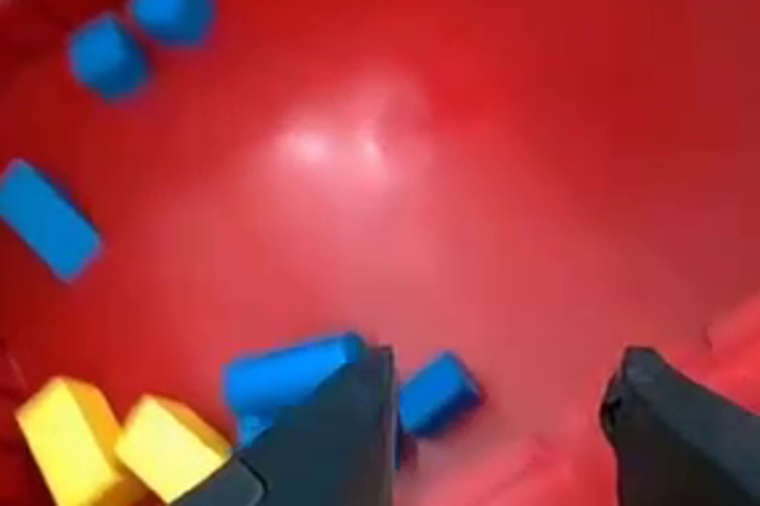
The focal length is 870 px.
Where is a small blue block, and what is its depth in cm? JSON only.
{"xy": [168, 3], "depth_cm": 45.8}
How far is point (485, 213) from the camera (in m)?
0.399
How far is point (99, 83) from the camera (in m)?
0.476
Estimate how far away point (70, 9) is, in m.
0.484
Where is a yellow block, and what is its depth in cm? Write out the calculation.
Location: (67, 422)
Endpoints: (43, 471), (118, 433)
Span in the image = √((118 - 43)² + (471 - 433)²) = 84 px
Real span ≈ 3.7 cm
Depth = focal length · real span / span in the image = 870 · 3.7 / 84 = 38.3 cm
